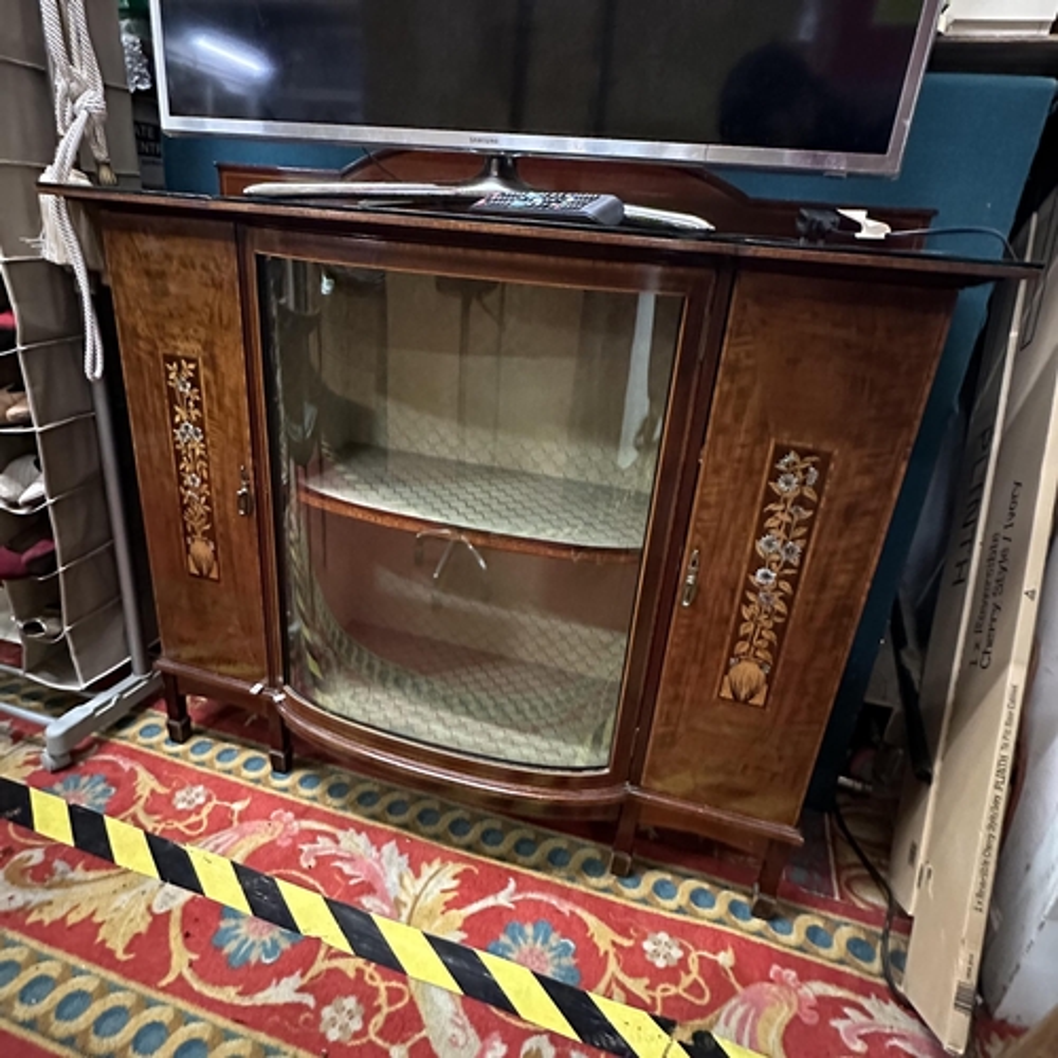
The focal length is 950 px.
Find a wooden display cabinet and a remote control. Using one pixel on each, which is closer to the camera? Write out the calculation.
Wooden display cabinet: at (523, 485), depth ≈ 133.2 cm
Remote control: at (553, 206), depth ≈ 108.9 cm
Depths: 108.9 < 133.2
Closer to the camera: remote control
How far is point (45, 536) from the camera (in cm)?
150.9
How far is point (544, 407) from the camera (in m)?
1.299
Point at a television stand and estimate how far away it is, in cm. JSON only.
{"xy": [464, 189], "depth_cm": 122.7}
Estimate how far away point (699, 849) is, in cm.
146.9
